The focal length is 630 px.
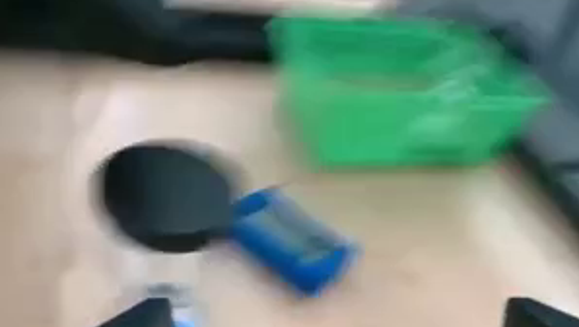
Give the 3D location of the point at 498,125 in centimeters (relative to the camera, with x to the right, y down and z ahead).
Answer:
(13.4, -2.4, 41.1)

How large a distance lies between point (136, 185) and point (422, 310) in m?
0.17

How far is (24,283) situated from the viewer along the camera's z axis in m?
0.27

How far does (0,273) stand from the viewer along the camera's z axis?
0.27 m

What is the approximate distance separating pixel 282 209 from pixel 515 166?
196 mm

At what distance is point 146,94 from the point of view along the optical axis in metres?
0.42

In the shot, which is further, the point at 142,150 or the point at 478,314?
the point at 478,314

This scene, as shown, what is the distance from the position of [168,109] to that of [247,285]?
157 mm

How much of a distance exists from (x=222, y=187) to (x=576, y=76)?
112.63 inches

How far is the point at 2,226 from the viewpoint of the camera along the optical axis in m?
0.30

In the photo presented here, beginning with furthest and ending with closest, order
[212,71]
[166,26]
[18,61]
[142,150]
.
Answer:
[212,71] > [18,61] > [142,150] > [166,26]

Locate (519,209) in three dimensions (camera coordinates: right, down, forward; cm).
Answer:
(14.4, 2.9, 39.6)

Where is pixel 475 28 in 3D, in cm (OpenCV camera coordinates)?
(12.9, -9.3, 45.1)

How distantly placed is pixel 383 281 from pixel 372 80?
185 mm

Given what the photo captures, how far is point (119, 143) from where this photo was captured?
371 millimetres

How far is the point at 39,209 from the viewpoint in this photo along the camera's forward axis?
0.31 m

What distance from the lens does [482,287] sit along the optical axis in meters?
0.33

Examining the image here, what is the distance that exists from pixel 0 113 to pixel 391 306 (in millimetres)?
251

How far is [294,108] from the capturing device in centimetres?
42.5

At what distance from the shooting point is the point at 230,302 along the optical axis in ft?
0.94

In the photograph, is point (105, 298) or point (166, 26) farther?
point (105, 298)

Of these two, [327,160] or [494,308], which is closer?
[494,308]

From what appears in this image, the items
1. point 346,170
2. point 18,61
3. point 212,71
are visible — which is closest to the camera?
point 346,170
